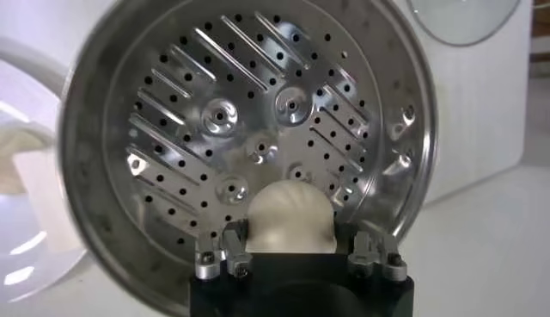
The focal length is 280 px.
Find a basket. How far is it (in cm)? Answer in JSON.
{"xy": [249, 128], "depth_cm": 28.0}
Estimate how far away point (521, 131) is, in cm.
62.4
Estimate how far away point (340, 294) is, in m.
0.13
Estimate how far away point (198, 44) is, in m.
0.25
